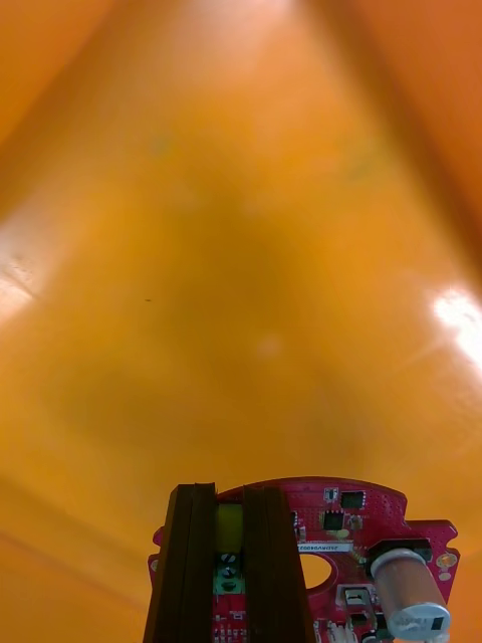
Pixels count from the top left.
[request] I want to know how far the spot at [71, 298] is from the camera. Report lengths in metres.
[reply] Approximately 0.145 metres.
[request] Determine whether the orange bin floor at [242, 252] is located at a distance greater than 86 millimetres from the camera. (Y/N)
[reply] Y
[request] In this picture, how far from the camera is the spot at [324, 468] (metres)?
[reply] It's 0.188 metres away.
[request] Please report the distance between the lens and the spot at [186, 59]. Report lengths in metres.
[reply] 0.110 metres or so.
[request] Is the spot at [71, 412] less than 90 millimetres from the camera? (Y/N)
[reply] N
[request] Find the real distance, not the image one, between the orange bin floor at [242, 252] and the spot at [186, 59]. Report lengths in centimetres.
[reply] 6.0 centimetres or so.
